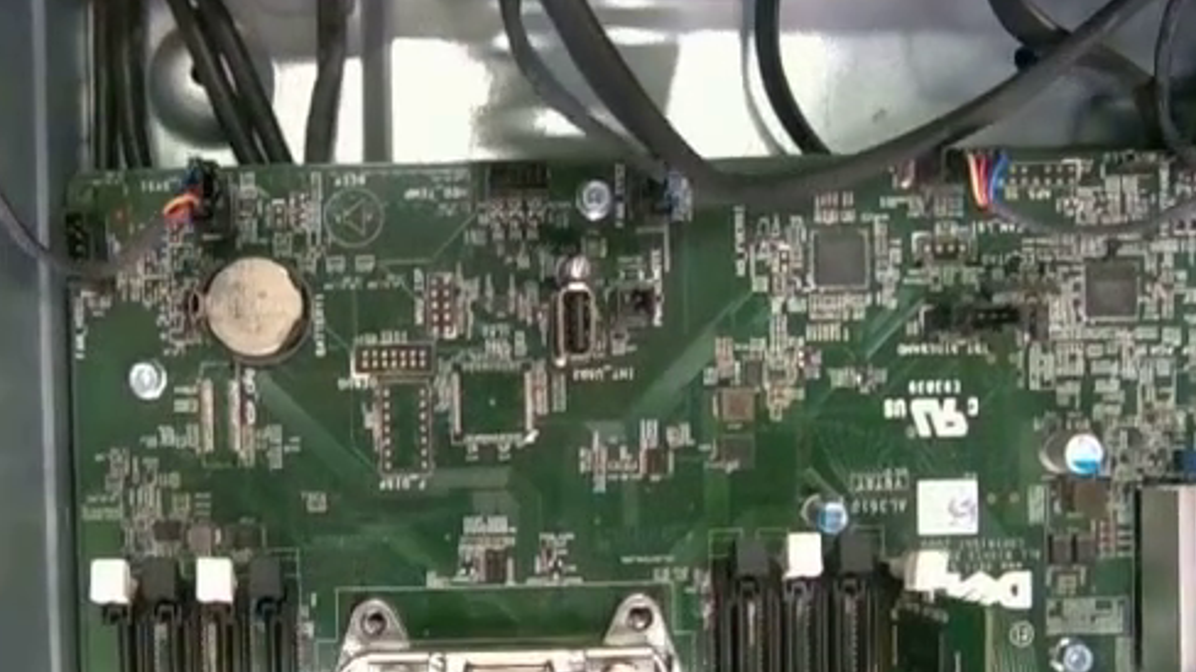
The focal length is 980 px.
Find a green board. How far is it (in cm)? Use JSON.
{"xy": [890, 354], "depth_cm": 20.5}
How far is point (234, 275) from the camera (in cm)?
19.8
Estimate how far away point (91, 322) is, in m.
0.20
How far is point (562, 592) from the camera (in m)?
0.20
